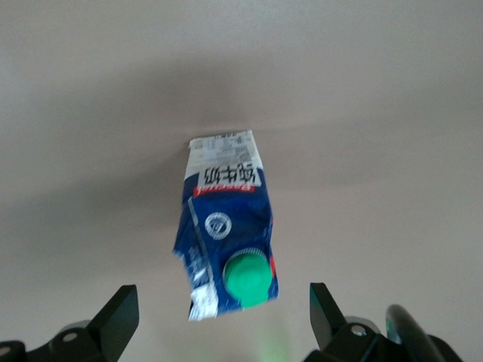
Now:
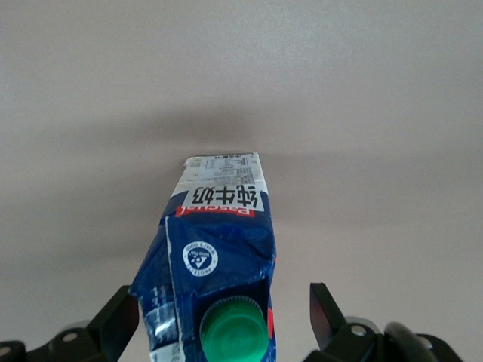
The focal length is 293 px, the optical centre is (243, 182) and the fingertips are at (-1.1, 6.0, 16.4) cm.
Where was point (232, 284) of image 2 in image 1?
[243, 241]
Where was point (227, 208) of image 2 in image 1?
[232, 187]
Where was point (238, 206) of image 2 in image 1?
[241, 183]
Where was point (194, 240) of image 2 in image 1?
[212, 212]
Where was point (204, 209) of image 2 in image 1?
[215, 189]
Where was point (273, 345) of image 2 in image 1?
[275, 282]
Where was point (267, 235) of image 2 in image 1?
[265, 204]
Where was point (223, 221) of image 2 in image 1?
[231, 197]
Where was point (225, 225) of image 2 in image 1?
[233, 200]
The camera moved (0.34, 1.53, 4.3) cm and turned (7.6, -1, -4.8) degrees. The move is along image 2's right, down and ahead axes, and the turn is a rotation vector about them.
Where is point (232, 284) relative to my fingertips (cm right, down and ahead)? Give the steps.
In image 1: (243, 241)
Lens distortion: small
Corrected for the turn = (243, 241) rotated by (-7.6, 1, 4.8) degrees = (241, 283)
Disparity in x = 241 − 232 = 9 px, too small to triangulate
Estimated depth ≈ 13.2 cm
Right of the camera = (x − centre x) × depth ÷ focal length = (232 − 243) × 13.2 ÷ 293 = -0.5 cm
Down from the camera = (y − centre y) × depth ÷ focal length = (284 − 182) × 13.2 ÷ 293 = 4.6 cm
Offset = (right, down, depth) − fingertips = (-0.5, 4.6, 13.2) − (-1.1, 6.0, 16.4) = (0.6, -1.4, -3.2) cm
Is that point where the fingertips would close? maybe
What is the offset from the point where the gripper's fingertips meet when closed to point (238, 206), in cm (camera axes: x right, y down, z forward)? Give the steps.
In image 1: (241, 183)
Lens distortion: small
Corrected for the turn = (241, 183) rotated by (-7.6, 1, 4.8) degrees = (244, 222)
Disparity in y = 222 − 206 = 16 px
Pixels from centre = 222 − 182 = 40 px
Depth = (focal length × move down − pixels from centre × move ahead) ÷ disparity = (293 × 1.53 − 40 × 4.3) ÷ 16 = (448.29 − 172) ÷ 16 = 276.29 ÷ 16 = 17.3 cm
Right of the camera = (x − centre x) × depth ÷ focal length = (238 − 243) × 17.3 ÷ 293 = -0.3 cm
Down from the camera = (y − centre y) × depth ÷ focal length = (206 − 182) × 17.3 ÷ 293 = 1.4 cm
Offset = (right, down, depth) − fingertips = (-0.3, 1.4, 17.3) − (-1.1, 6.0, 16.4) = (0.8, -4.6, 0.9) cm
Is that point where the fingertips would close? no
